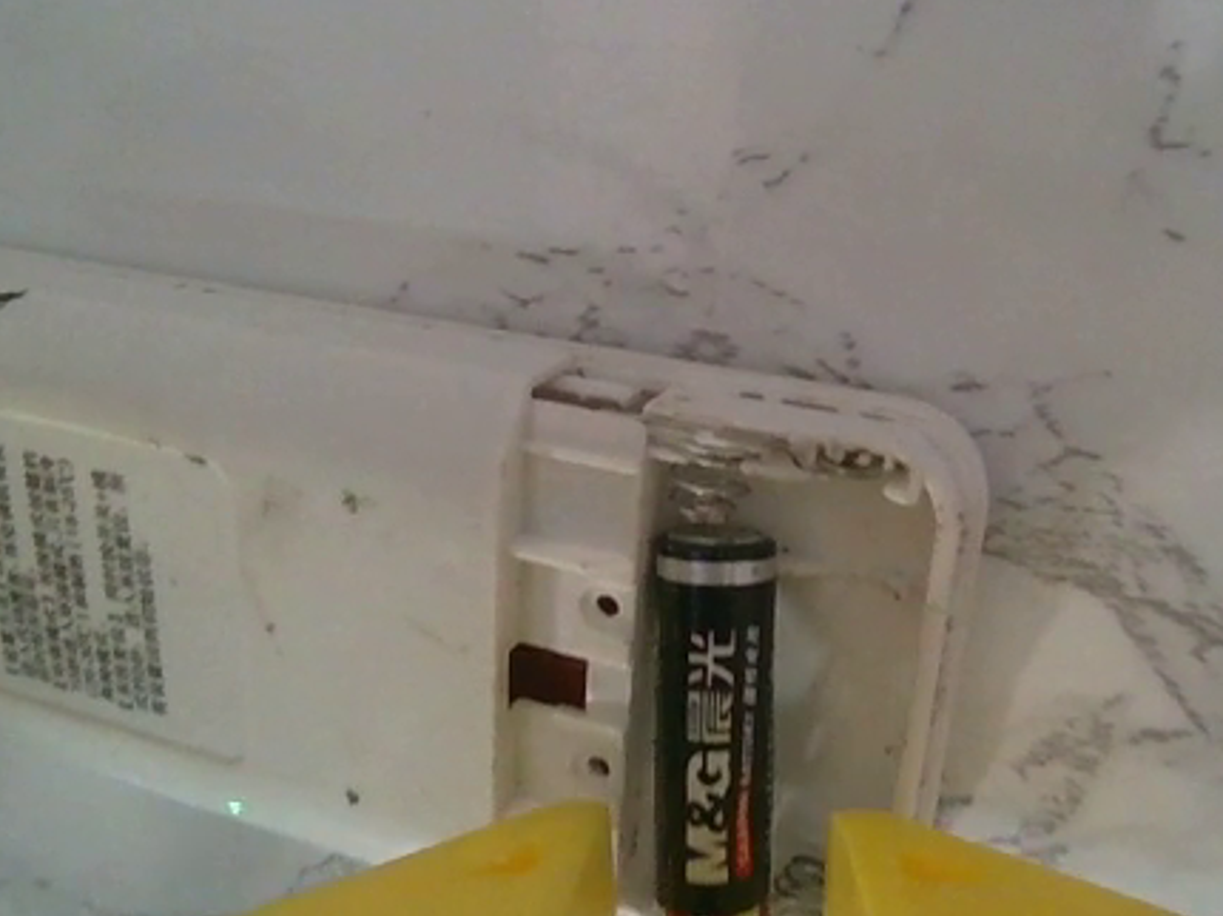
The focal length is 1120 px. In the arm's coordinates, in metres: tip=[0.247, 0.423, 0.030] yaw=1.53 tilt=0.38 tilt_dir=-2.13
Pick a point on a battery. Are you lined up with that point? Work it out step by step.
Battery: pixel (718, 570)
Going straight down, the gripper lands at: (723, 858)
Error right in the picture ≈ -0.001 m
Error up in the picture ≈ 0.025 m
Picture right, in the arm's axes = (cos(yaw), sin(yaw)) = (cos(1.53), sin(1.53)) = (0.041, 0.999)
Picture up, in the arm's axes = (-sin(yaw), cos(yaw)) = (-0.999, 0.041)
Move = error right × picture right + error up × picture up = -0.001 × (0.041, 0.999) + 0.025 × (-0.999, 0.041) = (-0.025, 0.000) m
New position = tip + move = (0.247, 0.423) + (-0.025, 0.000) = (0.222, 0.423) m
Distance to move = √((-0.025)² + 0.000²) = 0.025 m
Lined up (within 0.02 m)? 0.025 ≥ 0.02, so no
